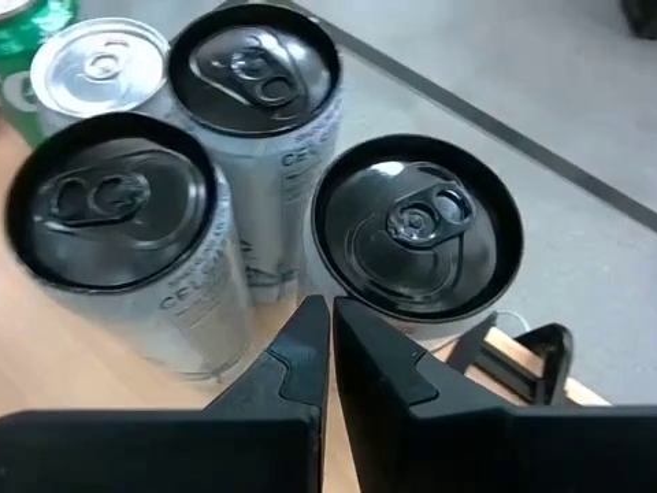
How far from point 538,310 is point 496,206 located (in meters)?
1.33

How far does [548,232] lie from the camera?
144.0 centimetres

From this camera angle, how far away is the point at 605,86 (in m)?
1.72

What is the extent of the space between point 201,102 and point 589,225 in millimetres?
1589

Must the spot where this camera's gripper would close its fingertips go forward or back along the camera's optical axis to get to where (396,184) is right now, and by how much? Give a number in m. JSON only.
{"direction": "forward", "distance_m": 0.022}

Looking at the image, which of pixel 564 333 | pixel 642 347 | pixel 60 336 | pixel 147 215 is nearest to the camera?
pixel 147 215

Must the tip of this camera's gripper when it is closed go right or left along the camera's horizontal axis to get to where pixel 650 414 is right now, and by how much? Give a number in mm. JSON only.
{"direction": "right", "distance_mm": 24}

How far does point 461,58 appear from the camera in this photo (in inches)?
67.90

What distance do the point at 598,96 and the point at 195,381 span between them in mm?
1923

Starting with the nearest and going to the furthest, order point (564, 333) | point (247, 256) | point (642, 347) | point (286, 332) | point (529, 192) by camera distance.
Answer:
point (286, 332) < point (247, 256) < point (564, 333) < point (642, 347) < point (529, 192)

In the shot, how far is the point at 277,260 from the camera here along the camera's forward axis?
20.1cm

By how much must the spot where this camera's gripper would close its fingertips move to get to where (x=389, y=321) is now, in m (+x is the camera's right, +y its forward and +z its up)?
(0.013, 0.005, -0.002)

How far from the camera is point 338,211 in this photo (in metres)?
0.13

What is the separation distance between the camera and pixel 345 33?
5.689ft

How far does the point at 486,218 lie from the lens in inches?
5.33

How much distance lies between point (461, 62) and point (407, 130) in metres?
0.41

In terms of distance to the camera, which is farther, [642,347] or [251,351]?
[642,347]

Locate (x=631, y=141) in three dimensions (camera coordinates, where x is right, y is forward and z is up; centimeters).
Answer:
(105.7, 161.8, 36.7)

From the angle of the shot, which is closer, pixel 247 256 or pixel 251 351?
pixel 247 256

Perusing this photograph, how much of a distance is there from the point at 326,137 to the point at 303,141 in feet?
0.03

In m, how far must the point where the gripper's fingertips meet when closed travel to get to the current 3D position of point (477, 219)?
0.05

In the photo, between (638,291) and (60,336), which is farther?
(638,291)

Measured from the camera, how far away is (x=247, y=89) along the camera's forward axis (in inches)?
5.02

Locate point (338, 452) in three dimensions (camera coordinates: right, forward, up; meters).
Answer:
(0.005, 0.233, -0.108)

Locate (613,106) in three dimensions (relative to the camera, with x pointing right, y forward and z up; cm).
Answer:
(103.7, 168.0, 51.2)

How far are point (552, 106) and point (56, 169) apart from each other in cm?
184.3

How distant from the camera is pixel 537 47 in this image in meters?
1.78
